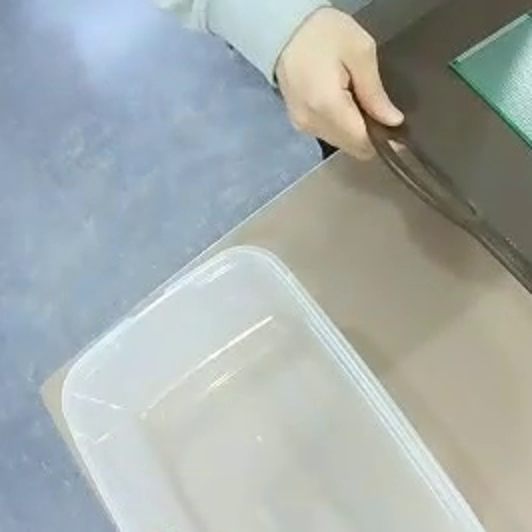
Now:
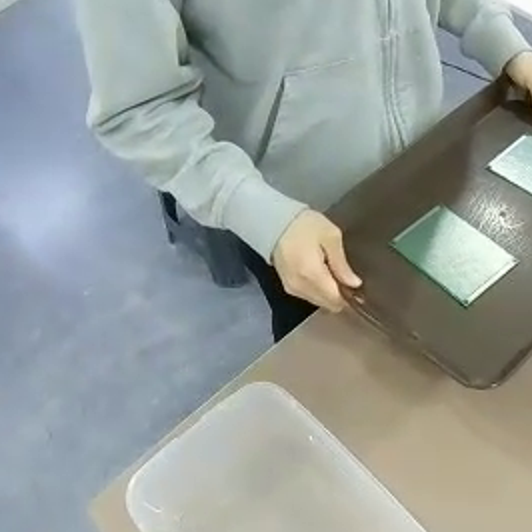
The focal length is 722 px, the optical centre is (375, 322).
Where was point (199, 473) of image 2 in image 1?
[170, 360]
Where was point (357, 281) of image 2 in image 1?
[395, 116]
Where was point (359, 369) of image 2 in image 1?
[397, 228]
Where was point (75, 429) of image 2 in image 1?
[111, 254]
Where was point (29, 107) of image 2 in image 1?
out of view
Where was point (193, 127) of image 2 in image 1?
out of view
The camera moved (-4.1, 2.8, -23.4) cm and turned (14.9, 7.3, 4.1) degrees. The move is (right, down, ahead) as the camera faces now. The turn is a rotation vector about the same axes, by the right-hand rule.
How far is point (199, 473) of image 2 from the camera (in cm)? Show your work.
In image 1: (170, 360)
Lens distortion: too large to triangulate
Depth ≈ 76.5 cm
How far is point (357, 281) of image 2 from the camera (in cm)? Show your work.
In image 1: (395, 116)
Lens distortion: too large to triangulate
Depth ≈ 72.6 cm
